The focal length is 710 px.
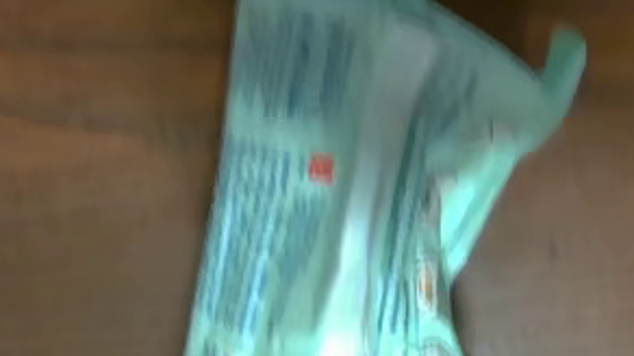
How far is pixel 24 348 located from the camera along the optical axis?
0.182m

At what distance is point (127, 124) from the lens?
174 millimetres

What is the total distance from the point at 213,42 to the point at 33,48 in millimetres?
40

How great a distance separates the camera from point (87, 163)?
17.6cm

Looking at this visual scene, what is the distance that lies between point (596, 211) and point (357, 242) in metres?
0.063

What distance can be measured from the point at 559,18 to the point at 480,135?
4.4 cm

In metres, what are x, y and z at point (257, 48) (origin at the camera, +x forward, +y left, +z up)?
(0.157, 0.012, 0.027)

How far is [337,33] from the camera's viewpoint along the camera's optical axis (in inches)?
5.70

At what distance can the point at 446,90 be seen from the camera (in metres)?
0.138

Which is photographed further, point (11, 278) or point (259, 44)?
point (11, 278)

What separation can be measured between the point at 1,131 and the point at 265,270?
0.230 feet

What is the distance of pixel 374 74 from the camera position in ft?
0.462

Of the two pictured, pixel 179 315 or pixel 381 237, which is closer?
pixel 381 237

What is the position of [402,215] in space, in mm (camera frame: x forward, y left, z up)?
(143, -18, -8)

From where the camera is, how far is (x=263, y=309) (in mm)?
161

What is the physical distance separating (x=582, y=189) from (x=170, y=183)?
0.325 ft

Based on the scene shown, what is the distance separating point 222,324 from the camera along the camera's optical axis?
168 millimetres

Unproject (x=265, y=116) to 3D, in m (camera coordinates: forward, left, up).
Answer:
(0.156, 0.010, 0.013)

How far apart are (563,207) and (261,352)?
8.0cm

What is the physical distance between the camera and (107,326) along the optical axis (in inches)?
7.08
